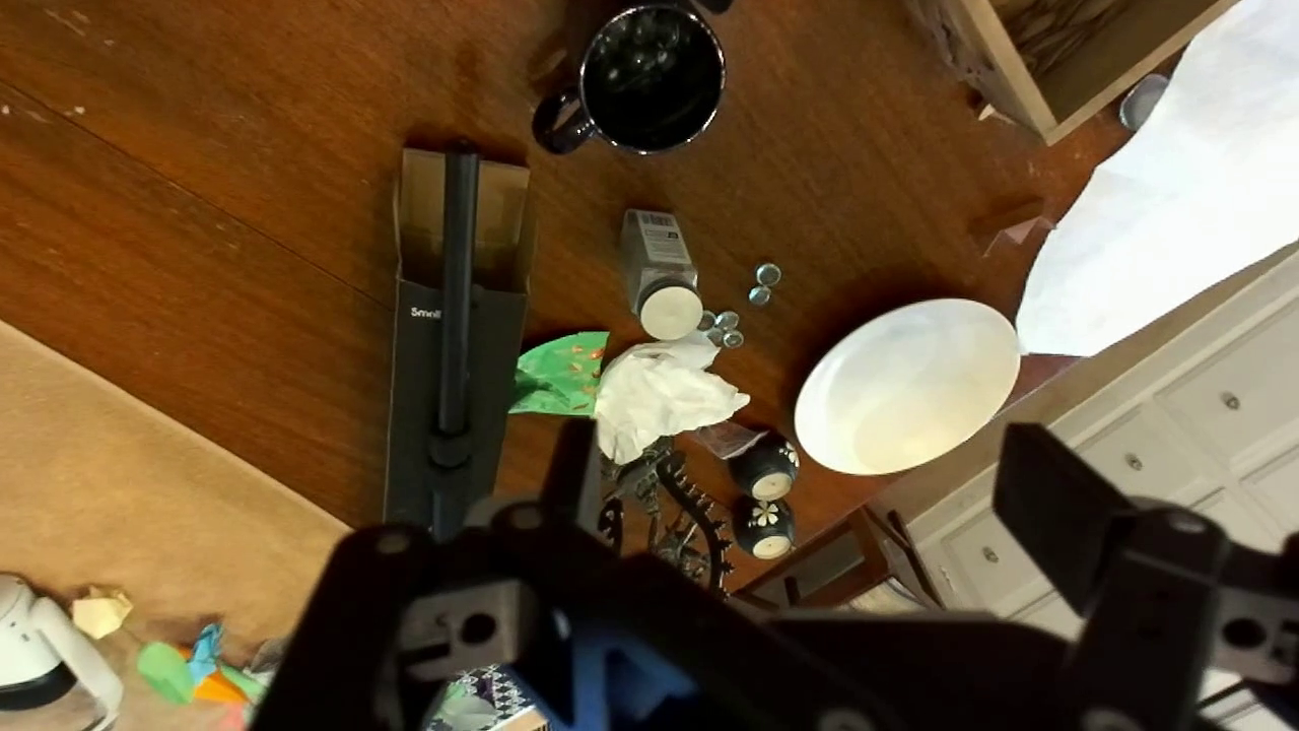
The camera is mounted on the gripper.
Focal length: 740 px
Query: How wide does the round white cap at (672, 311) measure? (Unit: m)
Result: about 0.041 m
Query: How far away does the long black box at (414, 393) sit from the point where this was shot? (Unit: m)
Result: about 0.551 m
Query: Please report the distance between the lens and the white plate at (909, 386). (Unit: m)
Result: about 0.724 m
